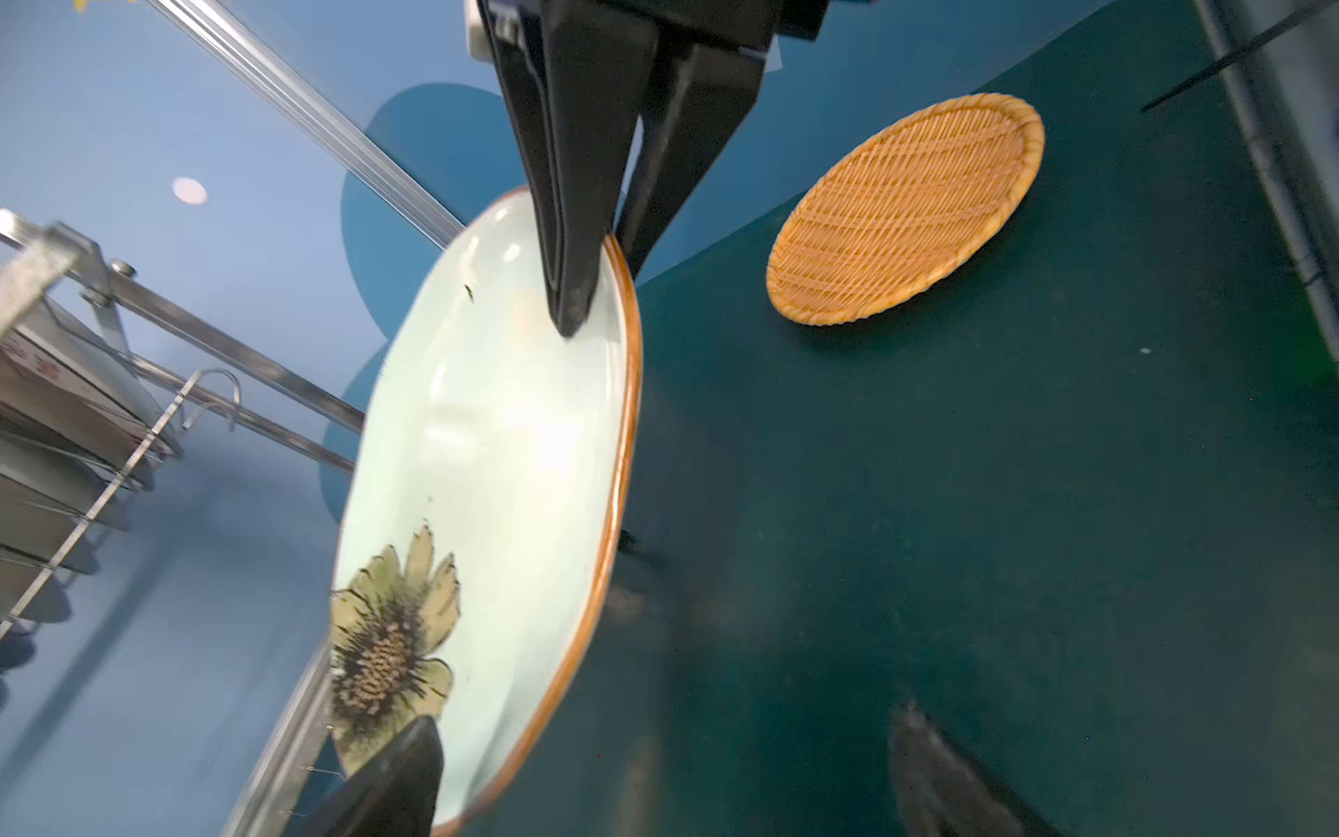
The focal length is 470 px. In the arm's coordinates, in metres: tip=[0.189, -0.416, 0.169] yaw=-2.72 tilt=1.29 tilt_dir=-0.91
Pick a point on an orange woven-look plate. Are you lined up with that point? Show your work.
Orange woven-look plate: pixel (927, 190)
Spot straight below the gripper: (910, 808)
Gap right in the image: about 0.131 m
Gap up in the image: about 0.321 m
Image right, in the arm's axes = (cos(yaw), sin(yaw)) = (cos(-2.72), sin(-2.72)) = (-0.912, -0.409)
Image up, in the arm's axes = (-sin(yaw), cos(yaw)) = (0.409, -0.912)
Move = gap right * image right + gap up * image up = 0.131 * (-0.912, -0.409) + 0.321 * (0.409, -0.912) = (0.012, -0.346) m
Goal = tip + move = (0.189, -0.416) + (0.012, -0.346) = (0.201, -0.762) m
Length of the move = sqrt(0.012^2 + (-0.346)^2) = 0.346 m
Lined up (within 0.02 m)? 0.346 >= 0.02, so no
